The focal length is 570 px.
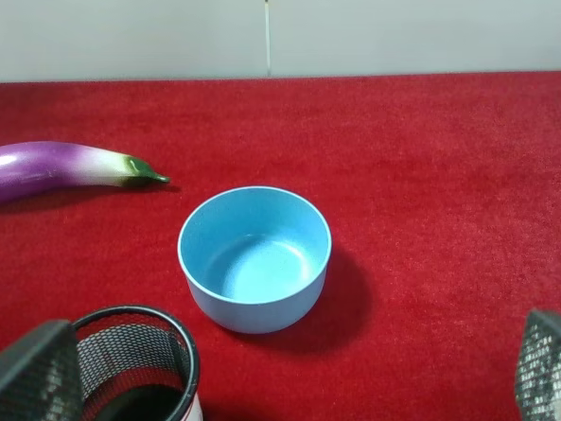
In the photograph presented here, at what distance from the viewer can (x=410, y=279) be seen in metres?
0.466

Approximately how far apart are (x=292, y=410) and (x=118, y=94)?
1.364 ft

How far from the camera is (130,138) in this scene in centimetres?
59.2

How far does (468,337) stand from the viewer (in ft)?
1.408

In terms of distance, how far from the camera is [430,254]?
1.590 ft

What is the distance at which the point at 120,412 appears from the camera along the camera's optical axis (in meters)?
0.375

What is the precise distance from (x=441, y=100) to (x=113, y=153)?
35.2 cm

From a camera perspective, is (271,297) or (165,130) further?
(165,130)

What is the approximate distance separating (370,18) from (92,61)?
12.45 inches

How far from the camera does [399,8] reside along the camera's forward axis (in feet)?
2.045

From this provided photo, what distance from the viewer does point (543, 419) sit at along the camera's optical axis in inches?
4.05

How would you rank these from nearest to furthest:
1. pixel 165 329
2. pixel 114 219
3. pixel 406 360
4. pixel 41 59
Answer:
pixel 165 329, pixel 406 360, pixel 114 219, pixel 41 59

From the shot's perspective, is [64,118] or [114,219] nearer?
[114,219]

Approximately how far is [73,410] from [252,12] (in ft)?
1.883

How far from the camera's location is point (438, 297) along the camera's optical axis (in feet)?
1.487

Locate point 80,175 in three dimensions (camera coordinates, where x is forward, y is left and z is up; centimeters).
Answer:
(52.1, 17.9, 3.1)

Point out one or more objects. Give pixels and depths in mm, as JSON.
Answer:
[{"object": "blue bowl", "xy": [254, 257], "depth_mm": 475}]

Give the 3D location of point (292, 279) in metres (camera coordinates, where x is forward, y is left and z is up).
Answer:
(0.460, -0.010, -0.055)
